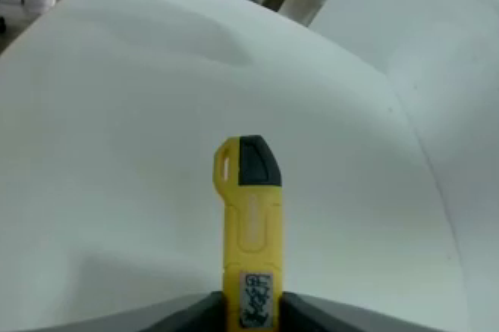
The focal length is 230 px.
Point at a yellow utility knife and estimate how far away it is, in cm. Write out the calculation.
Pixel: (252, 249)
Edges: (223, 295), (281, 292)
Size in pixels = sqrt((281 - 223)**2 + (295 - 292)**2) = 58 px
True size ~ 2.8 cm
Distance = focal length * true size / size in pixels = 230 * 2.8 / 58 = 11.1 cm
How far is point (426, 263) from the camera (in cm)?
23.9
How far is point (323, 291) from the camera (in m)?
0.167
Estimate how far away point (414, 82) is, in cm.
41.1
